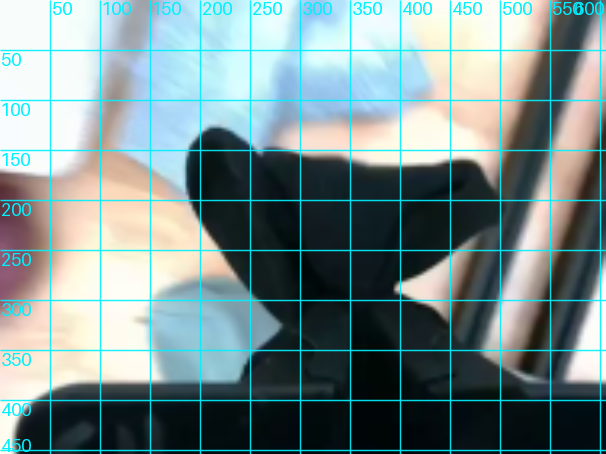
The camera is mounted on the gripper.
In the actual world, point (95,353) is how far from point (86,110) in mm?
161

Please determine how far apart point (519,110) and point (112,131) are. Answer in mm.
274

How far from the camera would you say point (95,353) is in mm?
273

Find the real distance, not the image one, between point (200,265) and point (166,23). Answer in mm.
159

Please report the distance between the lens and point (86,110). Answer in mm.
267

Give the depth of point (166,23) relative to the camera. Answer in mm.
264

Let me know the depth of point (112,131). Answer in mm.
275

